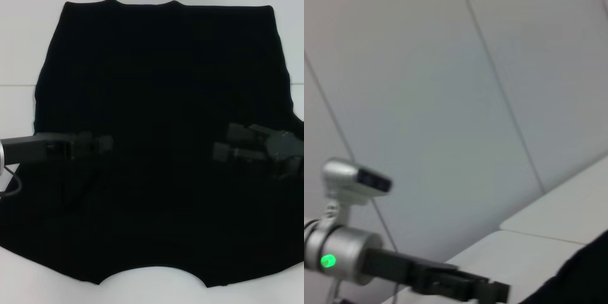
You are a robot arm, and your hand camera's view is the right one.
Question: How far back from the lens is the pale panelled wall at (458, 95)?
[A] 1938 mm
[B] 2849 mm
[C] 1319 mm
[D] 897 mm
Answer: [D] 897 mm

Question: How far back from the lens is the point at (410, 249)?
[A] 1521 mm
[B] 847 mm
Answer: [B] 847 mm

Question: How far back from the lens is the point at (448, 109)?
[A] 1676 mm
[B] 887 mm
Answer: [B] 887 mm

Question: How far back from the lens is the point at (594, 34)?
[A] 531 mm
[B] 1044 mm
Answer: [B] 1044 mm

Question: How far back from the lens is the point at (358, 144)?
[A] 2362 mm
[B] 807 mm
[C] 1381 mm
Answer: [B] 807 mm

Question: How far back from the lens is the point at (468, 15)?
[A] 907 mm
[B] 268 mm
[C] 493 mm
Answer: [A] 907 mm

